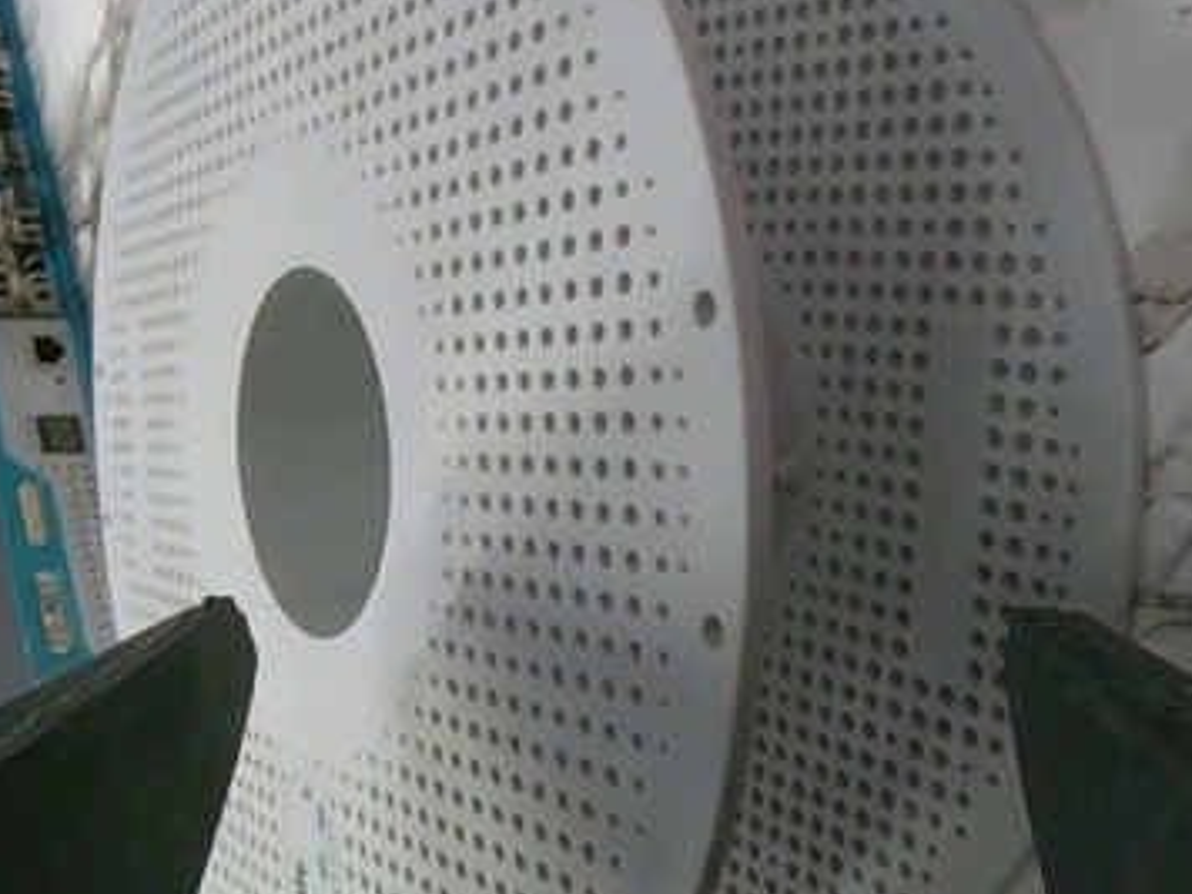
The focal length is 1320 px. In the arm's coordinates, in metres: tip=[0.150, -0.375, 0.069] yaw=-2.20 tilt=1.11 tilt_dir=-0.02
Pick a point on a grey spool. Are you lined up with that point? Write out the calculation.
Grey spool: at (925, 189)
Spot straight below the gripper: (635, 646)
Gap right in the picture ≈ -0.002 m
Gap up in the picture ≈ 0.058 m
Picture right, in the arm's axes = (cos(yaw), sin(yaw)) = (cos(-2.20), sin(-2.20)) = (-0.589, -0.808)
Picture up, in the arm's axes = (-sin(yaw), cos(yaw)) = (0.808, -0.589)
Move = gap right · picture right + gap up · picture up = -0.002 · (-0.589, -0.808) + 0.058 · (0.808, -0.589) = (0.048, -0.033) m
New position = tip + move = (0.150, -0.375) + (0.048, -0.033) = (0.198, -0.408) m
Length of the move = √(0.048² + (-0.033)²) = 0.058 m
Lined up (within 0.02 m)? 0.058 ≥ 0.02, so no
